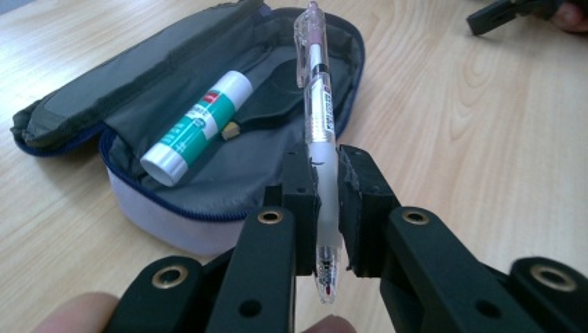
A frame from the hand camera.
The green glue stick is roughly two centimetres across.
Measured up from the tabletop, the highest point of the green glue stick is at three centimetres.
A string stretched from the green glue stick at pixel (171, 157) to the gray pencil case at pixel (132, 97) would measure five centimetres.
